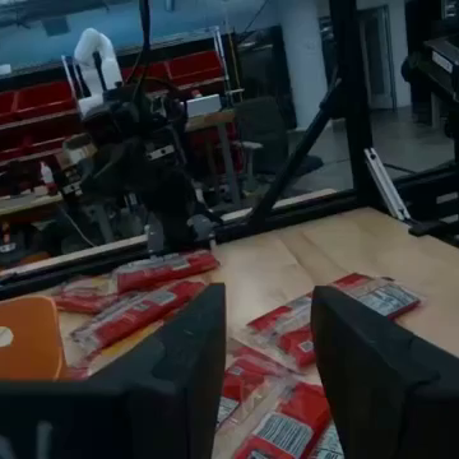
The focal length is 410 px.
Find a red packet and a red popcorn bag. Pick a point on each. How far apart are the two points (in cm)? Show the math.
Red packet: at (292, 426), depth ≈ 30.9 cm
Red popcorn bag: at (145, 273), depth ≈ 65.3 cm
Gap in the image plane ≈ 20.4 cm
Depth gap = 65.3 − 30.9 = 34.4 cm
Straight-line distance = √(gap in the image plane² + depth gap²) = √(20.4² + 34.4²) = 40.0 cm
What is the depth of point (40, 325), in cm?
37.7
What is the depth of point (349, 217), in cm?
73.4
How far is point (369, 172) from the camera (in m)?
0.734
